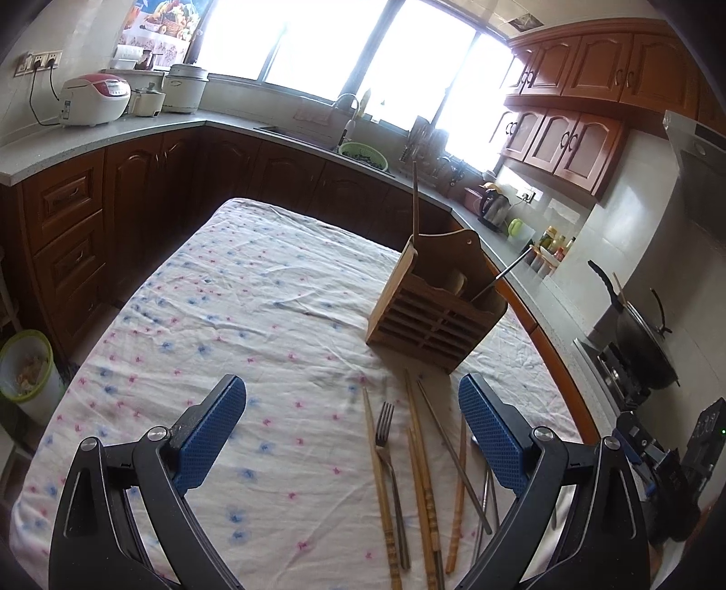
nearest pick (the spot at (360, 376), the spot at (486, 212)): spot at (360, 376)
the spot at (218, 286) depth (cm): 33.6
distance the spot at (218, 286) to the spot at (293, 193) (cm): 114.6
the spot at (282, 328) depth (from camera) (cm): 32.8
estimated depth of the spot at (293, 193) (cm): 135.0
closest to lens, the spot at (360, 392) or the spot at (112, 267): spot at (360, 392)
